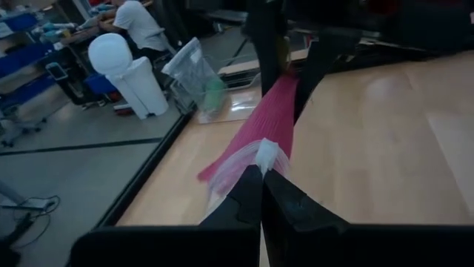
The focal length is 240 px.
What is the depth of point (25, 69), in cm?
376.8
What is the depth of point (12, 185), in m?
2.493
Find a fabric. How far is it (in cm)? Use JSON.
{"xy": [134, 21], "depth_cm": 242.3}
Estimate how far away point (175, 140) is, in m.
0.550
